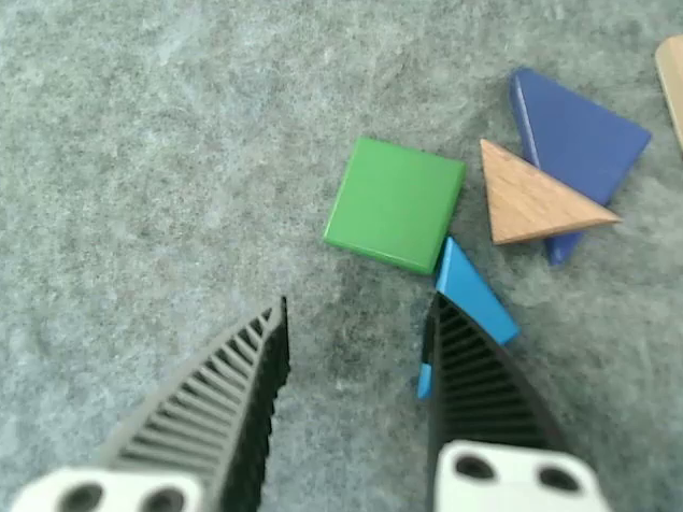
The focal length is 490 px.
Find the depth of the green square at column 395, row 202.
Approx. 5.4 inches.
how far is the wood-coloured triangle at column 529, row 197 from the dark blue triangle at column 578, row 138 in real life
Approx. 1.0 inches.
Can you tell how far the wood-coloured triangle at column 529, row 197 is from the camera?
Approx. 5.0 inches.
What distance is the spot at pixel column 427, row 259 from the camera at?
Approx. 5.2 inches.
Determine whether the spot at pixel column 498, row 98 or the light blue triangle at column 475, row 299 is closer to the camera.
The light blue triangle at column 475, row 299.
